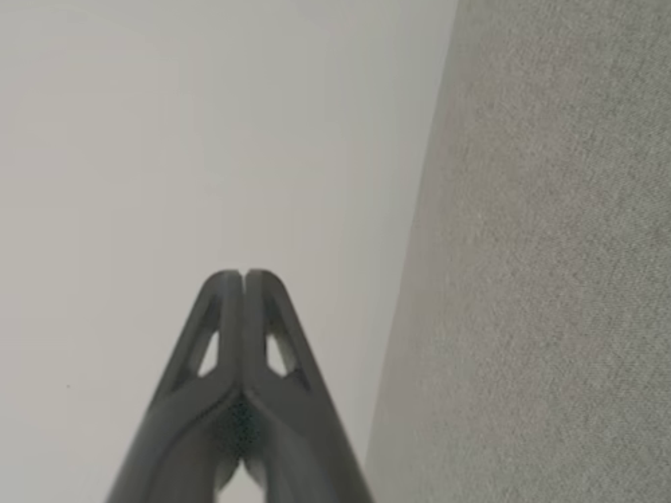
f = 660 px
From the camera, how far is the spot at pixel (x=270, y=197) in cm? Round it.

64

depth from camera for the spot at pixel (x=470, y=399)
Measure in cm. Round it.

33

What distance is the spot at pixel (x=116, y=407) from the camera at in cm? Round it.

74

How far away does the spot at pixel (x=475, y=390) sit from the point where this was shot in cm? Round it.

33

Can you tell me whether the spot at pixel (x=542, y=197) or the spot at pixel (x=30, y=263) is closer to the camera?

spot at pixel (x=542, y=197)

